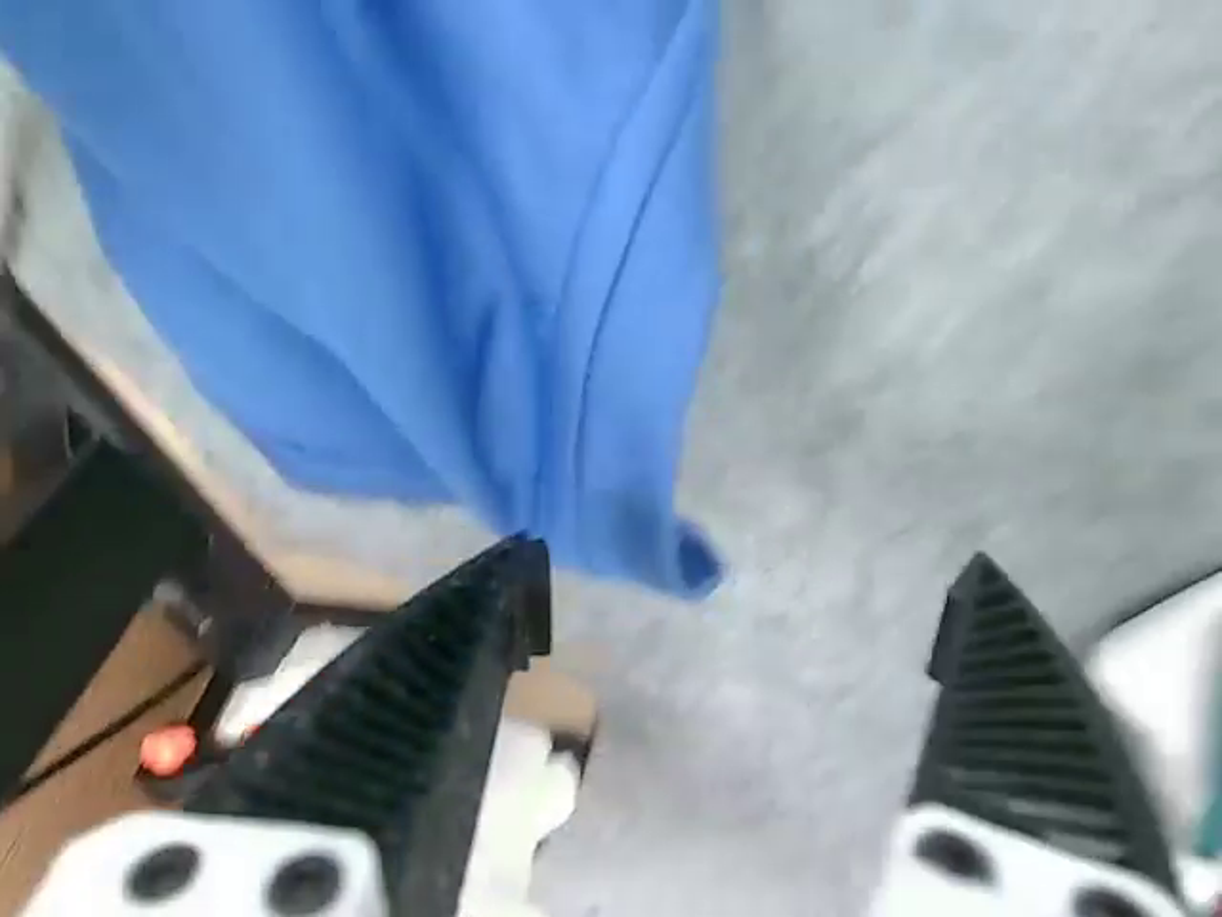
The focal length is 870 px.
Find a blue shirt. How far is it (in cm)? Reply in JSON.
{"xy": [422, 230], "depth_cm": 17.4}
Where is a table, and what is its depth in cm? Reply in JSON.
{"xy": [917, 287], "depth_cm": 17.9}
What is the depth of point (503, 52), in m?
0.16
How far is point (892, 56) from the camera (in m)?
0.15
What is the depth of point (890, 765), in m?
0.27
